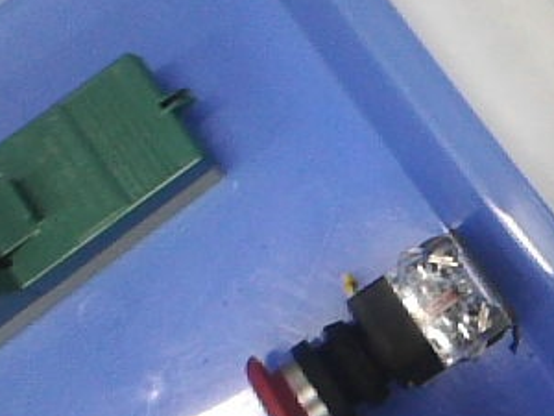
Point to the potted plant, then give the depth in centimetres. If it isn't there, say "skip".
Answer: skip
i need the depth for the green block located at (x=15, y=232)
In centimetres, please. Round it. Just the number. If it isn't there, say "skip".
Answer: 28
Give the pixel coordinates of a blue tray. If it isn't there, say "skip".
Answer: (x=272, y=74)
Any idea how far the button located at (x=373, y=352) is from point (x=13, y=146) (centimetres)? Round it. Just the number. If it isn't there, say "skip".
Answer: 13
